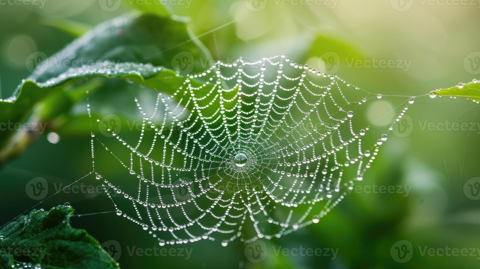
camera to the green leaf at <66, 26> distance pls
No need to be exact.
About 7 inches
